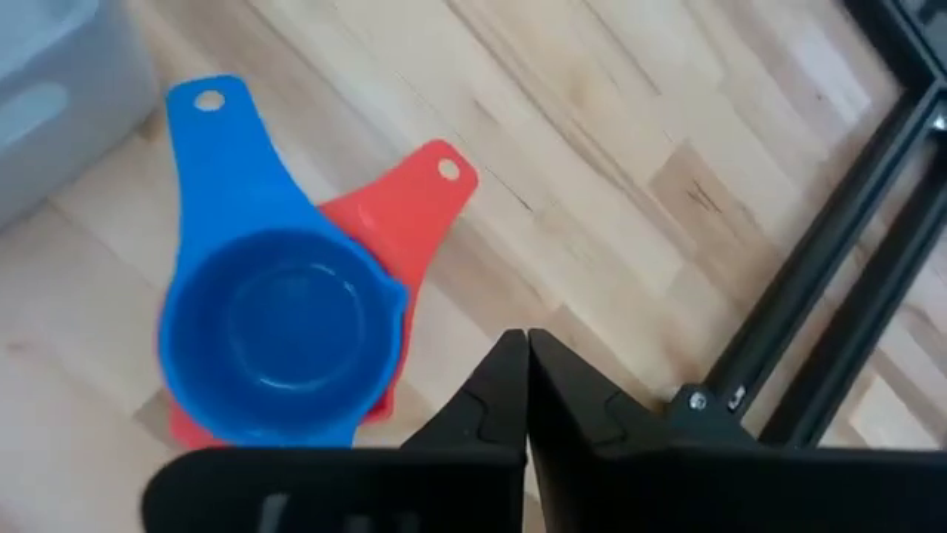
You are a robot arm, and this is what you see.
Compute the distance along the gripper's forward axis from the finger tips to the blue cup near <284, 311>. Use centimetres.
Close to 9.6 centimetres.
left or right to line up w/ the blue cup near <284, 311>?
Left, no doubt.
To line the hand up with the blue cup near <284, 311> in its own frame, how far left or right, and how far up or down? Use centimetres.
Move 9.6 centimetres to the left and 3.6 centimetres down.
